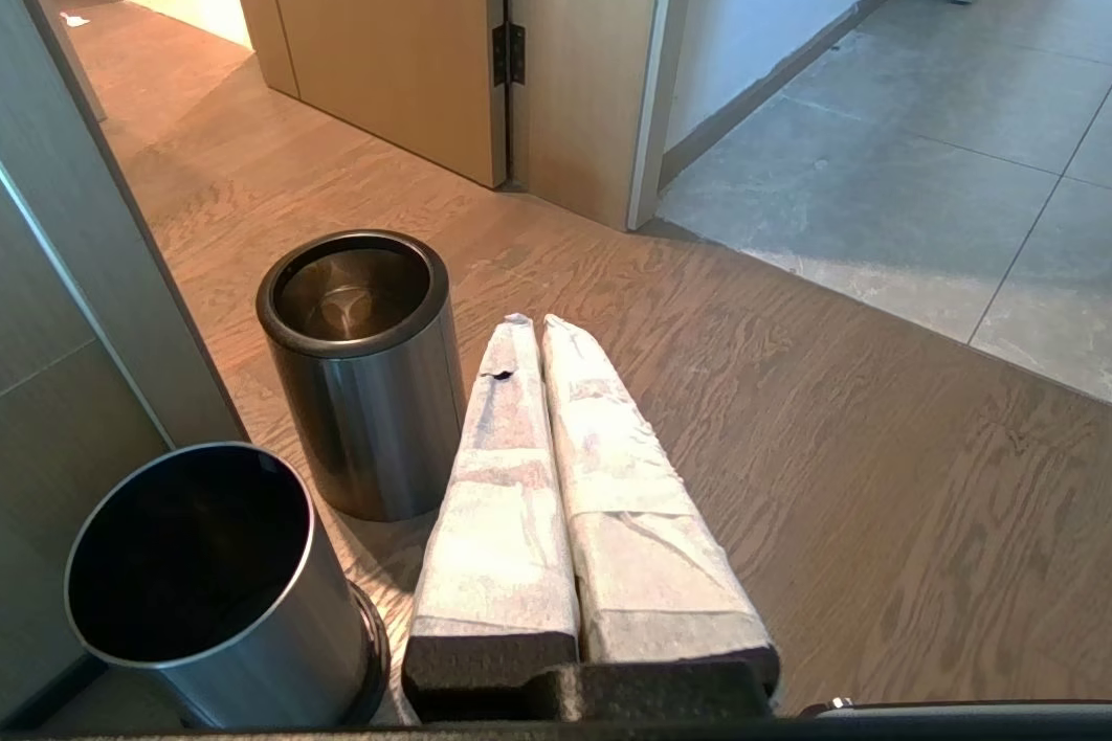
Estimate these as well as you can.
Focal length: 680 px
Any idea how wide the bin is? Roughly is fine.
Around 20 cm.

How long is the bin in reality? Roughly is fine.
Around 37 cm.

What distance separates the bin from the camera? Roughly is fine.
Around 69 cm.

